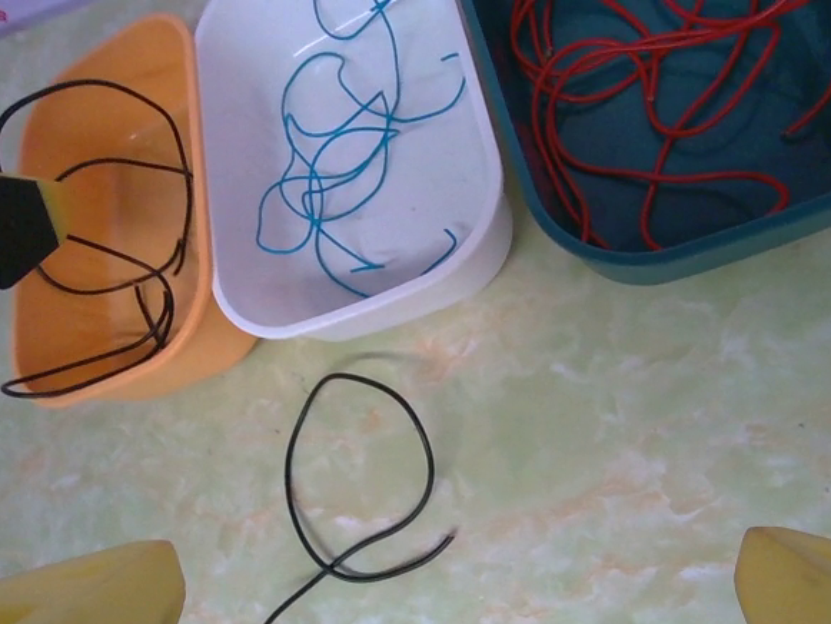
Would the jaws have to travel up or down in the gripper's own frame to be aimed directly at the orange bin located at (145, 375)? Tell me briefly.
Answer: Move down.
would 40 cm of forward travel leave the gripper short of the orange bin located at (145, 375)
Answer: no
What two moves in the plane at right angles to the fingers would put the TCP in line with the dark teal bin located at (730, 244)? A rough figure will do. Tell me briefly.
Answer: That's 10 cm right and 2 cm up.
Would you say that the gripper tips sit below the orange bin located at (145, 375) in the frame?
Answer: Yes.
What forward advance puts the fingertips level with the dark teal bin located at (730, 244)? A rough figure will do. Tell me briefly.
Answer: Approximately 13 cm.
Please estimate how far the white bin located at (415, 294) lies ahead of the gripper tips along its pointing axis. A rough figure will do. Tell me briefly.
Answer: 17 cm more.
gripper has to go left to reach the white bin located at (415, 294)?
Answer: yes
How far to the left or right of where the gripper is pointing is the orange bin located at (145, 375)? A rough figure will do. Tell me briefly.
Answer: 16 cm left, roughly.
